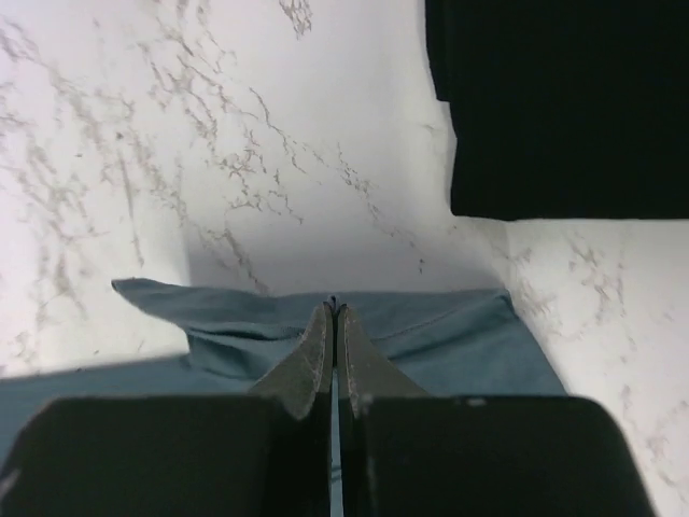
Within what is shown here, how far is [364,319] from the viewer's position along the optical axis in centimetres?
27.3

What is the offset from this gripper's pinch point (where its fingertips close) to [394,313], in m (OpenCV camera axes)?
(0.035, 0.014, 0.122)

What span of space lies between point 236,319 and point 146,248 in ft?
0.287

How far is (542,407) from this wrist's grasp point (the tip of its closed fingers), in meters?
0.117

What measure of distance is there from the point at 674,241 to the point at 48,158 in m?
0.433

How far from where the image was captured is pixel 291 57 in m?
0.279

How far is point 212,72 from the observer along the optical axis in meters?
0.290

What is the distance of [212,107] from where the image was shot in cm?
29.2

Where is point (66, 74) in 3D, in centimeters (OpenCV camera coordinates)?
(-20.7, -13.8, 31.2)

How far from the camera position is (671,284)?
0.246 meters

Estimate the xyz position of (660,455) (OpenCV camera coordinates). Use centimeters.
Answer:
(19.4, 11.9, 25.4)

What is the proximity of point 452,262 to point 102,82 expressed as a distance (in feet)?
0.928

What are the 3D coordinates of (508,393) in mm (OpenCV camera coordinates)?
(103, 83, 258)

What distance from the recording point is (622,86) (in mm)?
203

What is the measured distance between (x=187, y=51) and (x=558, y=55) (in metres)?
0.236

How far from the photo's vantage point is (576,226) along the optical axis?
0.253 metres

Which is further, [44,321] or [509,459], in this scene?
[44,321]

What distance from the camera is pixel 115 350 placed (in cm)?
32.2

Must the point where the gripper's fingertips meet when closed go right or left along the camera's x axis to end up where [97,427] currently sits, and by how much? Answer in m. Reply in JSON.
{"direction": "left", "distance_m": 0.017}

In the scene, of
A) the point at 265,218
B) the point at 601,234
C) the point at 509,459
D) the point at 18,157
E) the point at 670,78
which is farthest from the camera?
the point at 18,157

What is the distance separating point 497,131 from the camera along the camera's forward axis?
0.738ft

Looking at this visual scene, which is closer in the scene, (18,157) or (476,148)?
(476,148)

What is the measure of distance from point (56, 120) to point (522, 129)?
0.329 meters

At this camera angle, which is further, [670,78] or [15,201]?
[15,201]

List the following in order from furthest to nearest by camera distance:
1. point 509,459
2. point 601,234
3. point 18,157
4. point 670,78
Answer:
point 18,157 > point 601,234 > point 670,78 > point 509,459

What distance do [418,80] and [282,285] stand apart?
0.529 ft

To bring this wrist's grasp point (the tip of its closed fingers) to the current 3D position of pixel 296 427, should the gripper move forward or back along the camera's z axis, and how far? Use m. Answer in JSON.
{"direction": "back", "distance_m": 0.106}
